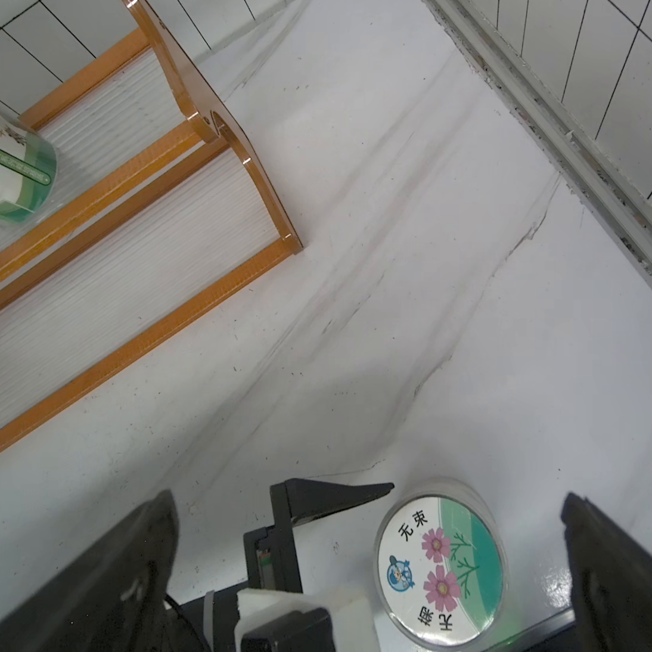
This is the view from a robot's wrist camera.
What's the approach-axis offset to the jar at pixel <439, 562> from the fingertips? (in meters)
0.089 m.
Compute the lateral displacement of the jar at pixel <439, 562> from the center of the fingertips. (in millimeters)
Right by 44 mm.
